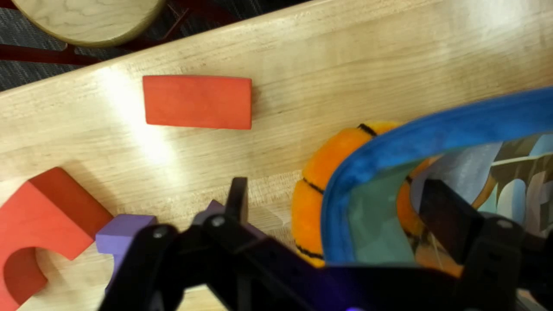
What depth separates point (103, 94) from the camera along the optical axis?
0.885ft

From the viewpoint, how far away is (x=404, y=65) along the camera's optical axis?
0.246m

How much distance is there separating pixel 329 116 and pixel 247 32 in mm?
93

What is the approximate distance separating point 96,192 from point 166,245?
24.3 centimetres

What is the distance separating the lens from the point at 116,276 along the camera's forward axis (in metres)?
0.086

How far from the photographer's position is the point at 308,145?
270mm

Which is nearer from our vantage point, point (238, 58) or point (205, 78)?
point (205, 78)

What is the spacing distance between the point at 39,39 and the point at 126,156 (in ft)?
3.865

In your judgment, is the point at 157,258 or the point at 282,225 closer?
the point at 157,258

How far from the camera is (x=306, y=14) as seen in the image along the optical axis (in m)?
0.239

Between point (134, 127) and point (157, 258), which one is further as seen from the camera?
point (134, 127)

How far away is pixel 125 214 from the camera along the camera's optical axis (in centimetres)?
30.2

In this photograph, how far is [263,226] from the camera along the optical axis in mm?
297

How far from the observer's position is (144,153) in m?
0.284

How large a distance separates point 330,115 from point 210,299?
22.4cm

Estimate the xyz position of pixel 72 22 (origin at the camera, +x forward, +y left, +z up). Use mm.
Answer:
(608, 391, 255)

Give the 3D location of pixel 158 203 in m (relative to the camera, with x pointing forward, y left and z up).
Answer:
(0.298, 0.111, -0.045)

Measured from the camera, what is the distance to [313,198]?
21.7 cm

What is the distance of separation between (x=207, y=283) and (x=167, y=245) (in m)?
0.026

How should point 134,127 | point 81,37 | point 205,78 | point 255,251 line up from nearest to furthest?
point 255,251
point 205,78
point 134,127
point 81,37

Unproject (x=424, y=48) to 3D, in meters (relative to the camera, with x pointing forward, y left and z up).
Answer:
(0.241, -0.112, 0.081)

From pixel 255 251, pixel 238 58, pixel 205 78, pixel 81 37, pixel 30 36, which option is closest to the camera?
pixel 255 251

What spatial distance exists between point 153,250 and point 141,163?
0.210 meters
